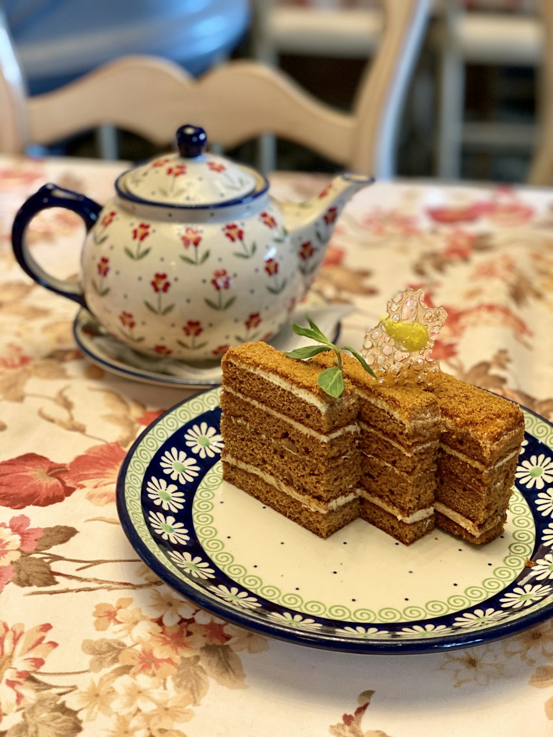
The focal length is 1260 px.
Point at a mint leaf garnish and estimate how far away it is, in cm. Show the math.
Location: (332, 372)
Opposite edges: (293, 323), (344, 387)
Size in pixels = √((344 - 293)² + (387 - 323)²) = 82 px
Actual size ≈ 4.1 cm
Depth = focal length × actual size / size in pixels = 1260 × 4.1 / 82 = 63.0 cm
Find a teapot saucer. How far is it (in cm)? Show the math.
Location: (179, 369)
Opposite edges: (90, 360), (349, 312)
Size in pixels = √((349 - 90)² + (360 - 312)²) = 263 px
Actual size ≈ 16.4 cm
Depth = focal length × actual size / size in pixels = 1260 × 16.4 / 263 = 78.6 cm
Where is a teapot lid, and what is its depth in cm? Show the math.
Location: (189, 175)
Opposite edges: (119, 178), (252, 174)
Size in pixels = √((252 - 119)² + (178 - 174)²) = 133 px
Actual size ≈ 7.9 cm
Depth = focal length × actual size / size in pixels = 1260 × 7.9 / 133 = 74.8 cm
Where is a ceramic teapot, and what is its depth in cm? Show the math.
Location: (192, 252)
Opposite edges: (21, 264), (327, 240)
Size in pixels = √((327 - 21)² + (264 - 240)²) = 307 px
Actual size ≈ 18.4 cm
Depth = focal length × actual size / size in pixels = 1260 × 18.4 / 307 = 75.5 cm
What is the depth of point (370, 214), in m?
1.020
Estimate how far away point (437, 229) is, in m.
0.996
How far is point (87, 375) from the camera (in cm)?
79.7
